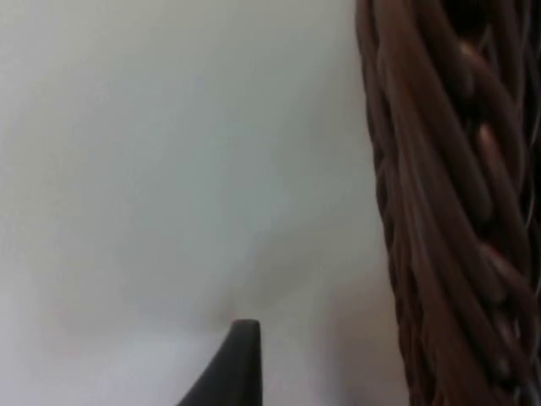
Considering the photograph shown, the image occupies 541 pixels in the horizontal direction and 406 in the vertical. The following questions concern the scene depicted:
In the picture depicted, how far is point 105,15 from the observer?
10.9cm

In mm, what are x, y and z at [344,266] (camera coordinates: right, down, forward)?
(20, 15, 145)

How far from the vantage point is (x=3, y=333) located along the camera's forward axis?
119 mm

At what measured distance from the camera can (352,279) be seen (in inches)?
5.78

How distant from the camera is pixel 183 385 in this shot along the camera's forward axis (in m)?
0.137

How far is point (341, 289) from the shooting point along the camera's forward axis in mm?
146

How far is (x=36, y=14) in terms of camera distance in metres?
0.104

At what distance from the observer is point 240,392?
0.273ft

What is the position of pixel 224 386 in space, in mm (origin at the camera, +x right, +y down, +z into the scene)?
(-8, 28, 85)

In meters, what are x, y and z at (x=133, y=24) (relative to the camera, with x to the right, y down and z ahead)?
(-0.030, -0.040, 0.110)

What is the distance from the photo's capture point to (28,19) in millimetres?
104

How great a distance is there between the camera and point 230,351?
9.9 cm
